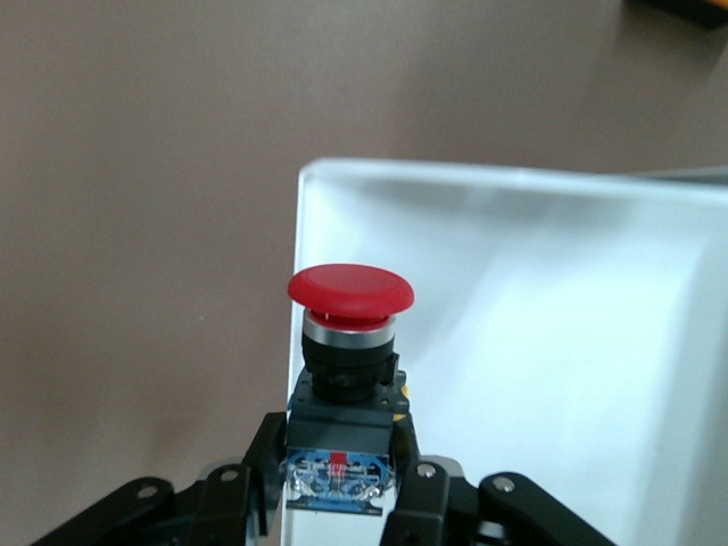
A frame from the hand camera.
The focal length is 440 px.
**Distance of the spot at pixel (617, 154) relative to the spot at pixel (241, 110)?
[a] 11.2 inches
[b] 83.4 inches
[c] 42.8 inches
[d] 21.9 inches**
[a]

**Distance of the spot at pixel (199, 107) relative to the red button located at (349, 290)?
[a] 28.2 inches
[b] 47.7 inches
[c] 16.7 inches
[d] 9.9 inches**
[d]

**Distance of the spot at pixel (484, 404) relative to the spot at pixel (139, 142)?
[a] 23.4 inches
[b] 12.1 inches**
[b]

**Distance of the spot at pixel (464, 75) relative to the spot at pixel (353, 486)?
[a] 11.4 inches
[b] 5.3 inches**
[a]

